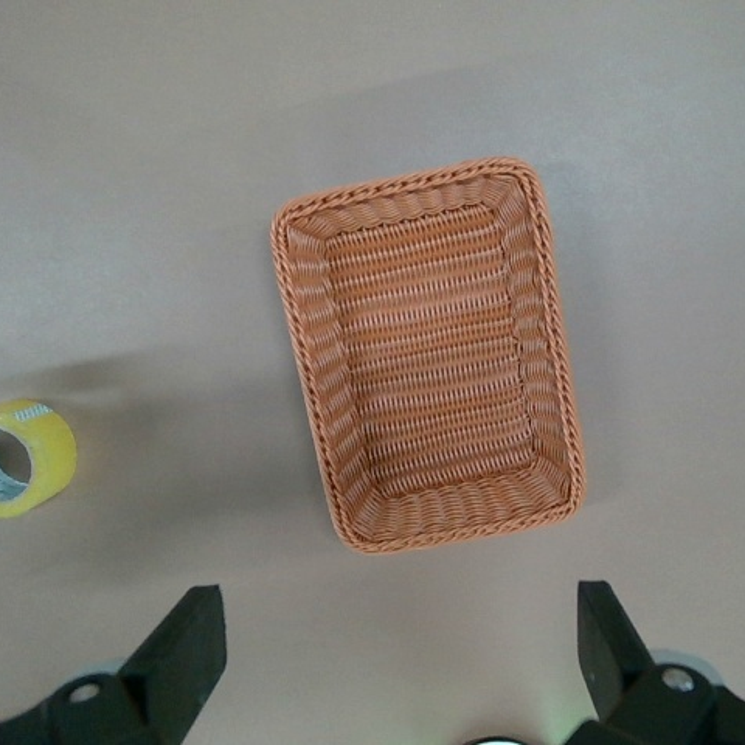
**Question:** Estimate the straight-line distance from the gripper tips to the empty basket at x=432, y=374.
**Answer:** 44.8 cm.

